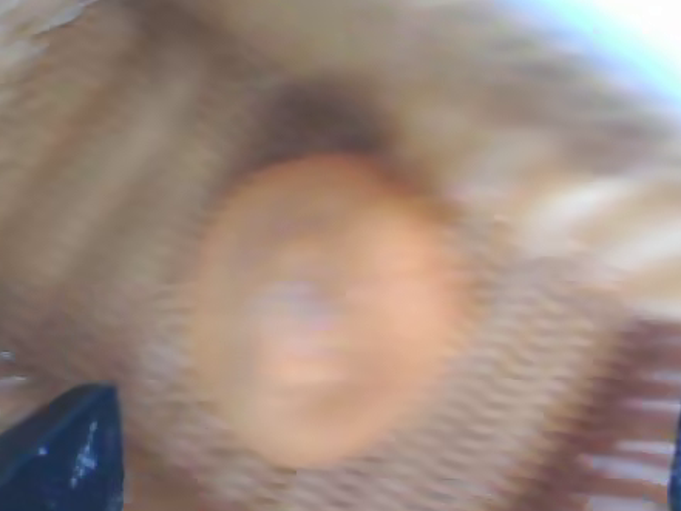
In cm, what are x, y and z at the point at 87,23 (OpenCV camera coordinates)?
(-8.4, -7.8, 27.2)

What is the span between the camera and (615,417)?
0.27m

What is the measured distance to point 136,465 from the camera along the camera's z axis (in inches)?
10.96

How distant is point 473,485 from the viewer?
0.27 meters

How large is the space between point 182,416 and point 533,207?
14.2cm

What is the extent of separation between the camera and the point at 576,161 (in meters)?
0.28

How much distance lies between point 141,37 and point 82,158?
0.150ft

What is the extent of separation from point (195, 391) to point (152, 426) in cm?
1.9

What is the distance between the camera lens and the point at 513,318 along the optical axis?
27.5 centimetres

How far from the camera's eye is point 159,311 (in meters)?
0.28

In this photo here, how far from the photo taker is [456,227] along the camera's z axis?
0.914ft

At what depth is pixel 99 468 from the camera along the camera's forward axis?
0.12m

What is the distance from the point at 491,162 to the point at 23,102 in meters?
0.16

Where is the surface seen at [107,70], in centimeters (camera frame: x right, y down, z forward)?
(-7.9, -6.3, 27.7)

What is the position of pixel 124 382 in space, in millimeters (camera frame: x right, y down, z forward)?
(-74, 43, 281)

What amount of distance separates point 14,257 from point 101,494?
18.3 cm

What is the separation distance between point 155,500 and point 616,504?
0.516 ft

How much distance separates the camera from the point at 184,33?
0.28 m
